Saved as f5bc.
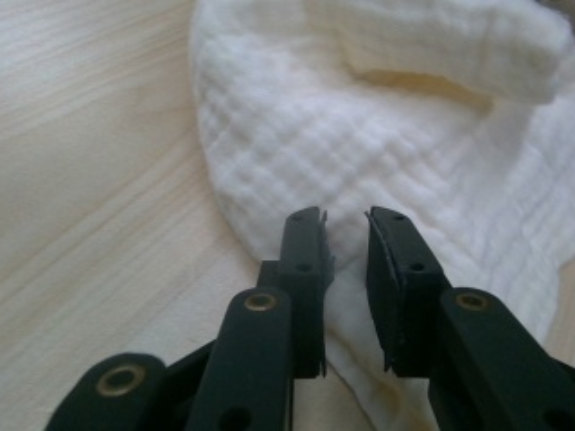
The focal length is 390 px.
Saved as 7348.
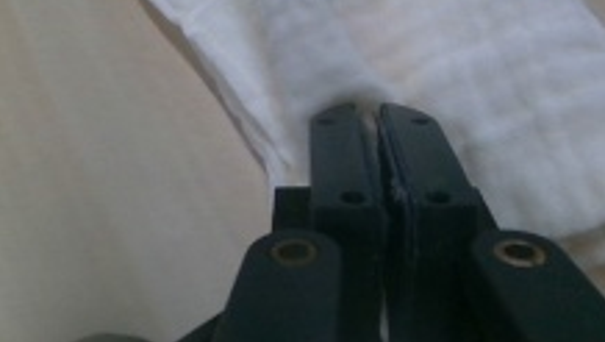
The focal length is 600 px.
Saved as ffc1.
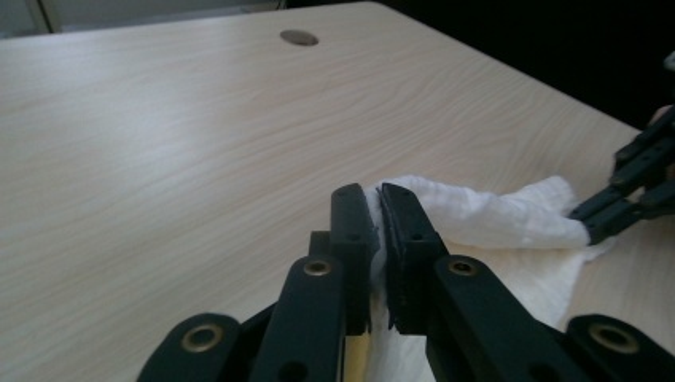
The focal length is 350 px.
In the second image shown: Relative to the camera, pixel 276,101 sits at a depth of 10.8cm.
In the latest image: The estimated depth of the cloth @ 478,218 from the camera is 20.1cm.
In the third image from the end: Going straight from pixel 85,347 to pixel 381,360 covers 7.2cm.
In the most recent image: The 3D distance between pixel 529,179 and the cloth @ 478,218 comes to 14.1cm.
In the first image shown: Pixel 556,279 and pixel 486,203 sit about 3.2cm from each other.
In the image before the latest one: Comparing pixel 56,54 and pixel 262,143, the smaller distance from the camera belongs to pixel 262,143.
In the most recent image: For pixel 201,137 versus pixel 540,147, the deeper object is pixel 540,147.
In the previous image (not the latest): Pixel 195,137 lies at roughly 12.7cm from the camera.
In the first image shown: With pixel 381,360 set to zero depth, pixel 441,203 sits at 2.2cm.
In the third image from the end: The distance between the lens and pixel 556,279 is 11.5cm.
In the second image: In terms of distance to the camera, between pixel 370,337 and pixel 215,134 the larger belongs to pixel 215,134.
